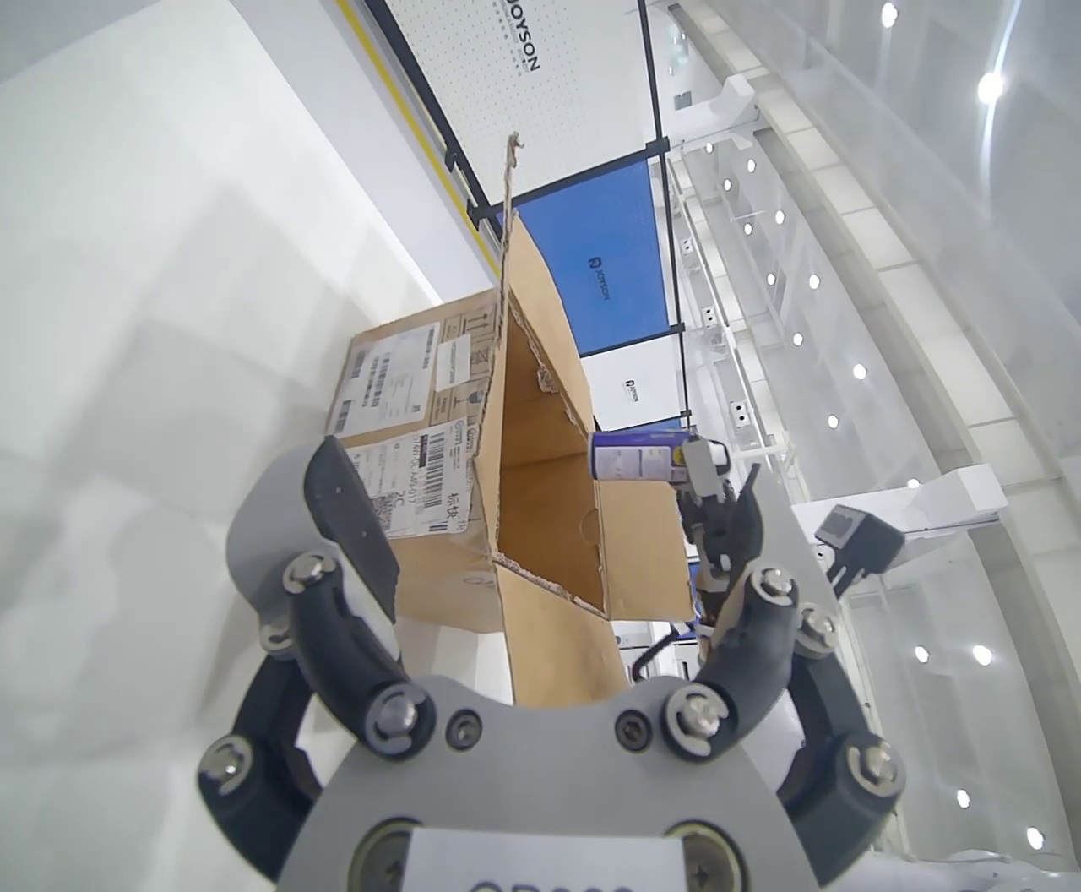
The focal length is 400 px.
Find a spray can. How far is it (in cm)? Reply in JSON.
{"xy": [617, 454], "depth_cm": 34.5}
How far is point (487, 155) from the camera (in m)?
2.095
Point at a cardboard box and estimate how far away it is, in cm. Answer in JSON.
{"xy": [463, 410], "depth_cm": 28.6}
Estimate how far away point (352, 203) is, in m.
0.413
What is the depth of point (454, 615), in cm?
39.0
